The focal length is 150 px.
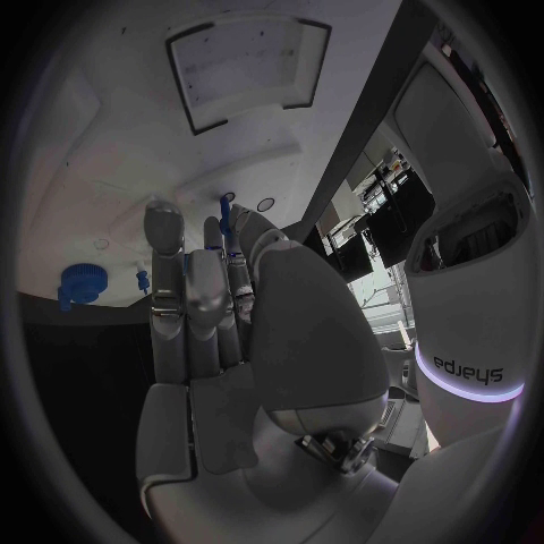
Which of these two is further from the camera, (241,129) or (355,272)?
(355,272)

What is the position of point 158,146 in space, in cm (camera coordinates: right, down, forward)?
(-6.6, -6.0, 6.6)

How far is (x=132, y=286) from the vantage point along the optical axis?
0.593 ft

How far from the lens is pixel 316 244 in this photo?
4.756ft

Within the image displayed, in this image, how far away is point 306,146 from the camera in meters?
0.122

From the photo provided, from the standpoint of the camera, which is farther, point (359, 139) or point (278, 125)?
point (359, 139)

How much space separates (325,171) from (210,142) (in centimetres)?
15.2

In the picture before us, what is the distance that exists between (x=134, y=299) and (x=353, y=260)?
168.7 centimetres

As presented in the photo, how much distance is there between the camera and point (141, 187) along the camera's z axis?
0.080 meters

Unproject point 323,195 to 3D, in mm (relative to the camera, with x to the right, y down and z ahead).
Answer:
(94, -103, 238)

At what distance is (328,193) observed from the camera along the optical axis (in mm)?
238

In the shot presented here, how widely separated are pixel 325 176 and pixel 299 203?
53 millimetres

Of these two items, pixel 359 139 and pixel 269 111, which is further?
pixel 359 139

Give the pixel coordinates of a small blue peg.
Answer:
(226, 218)

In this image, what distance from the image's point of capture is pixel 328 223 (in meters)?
1.425

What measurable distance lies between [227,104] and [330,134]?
0.109 meters

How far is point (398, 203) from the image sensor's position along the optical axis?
74.8cm

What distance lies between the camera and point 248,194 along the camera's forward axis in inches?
5.61
